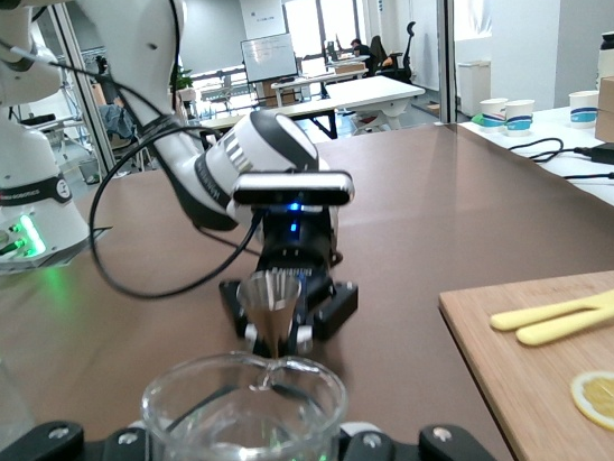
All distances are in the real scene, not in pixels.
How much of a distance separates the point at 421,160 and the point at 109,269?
752 mm

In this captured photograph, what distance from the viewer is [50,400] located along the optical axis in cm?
43.8

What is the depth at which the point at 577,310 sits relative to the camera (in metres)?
0.426

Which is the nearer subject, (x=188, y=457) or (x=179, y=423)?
(x=188, y=457)

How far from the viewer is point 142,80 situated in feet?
1.557

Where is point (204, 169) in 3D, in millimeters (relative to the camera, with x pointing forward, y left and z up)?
(453, 108, 63)

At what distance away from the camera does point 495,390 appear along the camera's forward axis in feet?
1.144

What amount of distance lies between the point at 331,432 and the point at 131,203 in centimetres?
113.2

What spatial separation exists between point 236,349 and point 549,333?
1.016 feet

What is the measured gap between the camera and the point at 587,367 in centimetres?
35.6

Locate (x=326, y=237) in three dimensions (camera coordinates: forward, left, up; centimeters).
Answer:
(37.4, -1.6, -0.6)

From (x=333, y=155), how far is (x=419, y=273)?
2.513 feet

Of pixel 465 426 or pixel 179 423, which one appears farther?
pixel 465 426

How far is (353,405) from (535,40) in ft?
9.585

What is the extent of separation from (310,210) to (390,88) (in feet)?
8.728

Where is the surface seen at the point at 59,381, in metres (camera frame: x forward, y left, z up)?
(0.467, 0.277, -0.170)

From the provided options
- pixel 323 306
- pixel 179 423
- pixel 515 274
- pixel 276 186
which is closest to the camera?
pixel 179 423

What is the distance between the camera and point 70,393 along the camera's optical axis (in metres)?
0.446

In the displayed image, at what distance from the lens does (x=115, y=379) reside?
0.457 meters

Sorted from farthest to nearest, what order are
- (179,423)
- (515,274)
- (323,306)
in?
(515,274) > (323,306) > (179,423)

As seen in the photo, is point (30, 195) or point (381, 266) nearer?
point (381, 266)

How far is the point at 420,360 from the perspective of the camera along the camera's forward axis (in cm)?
41.9

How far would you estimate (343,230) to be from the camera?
747 mm
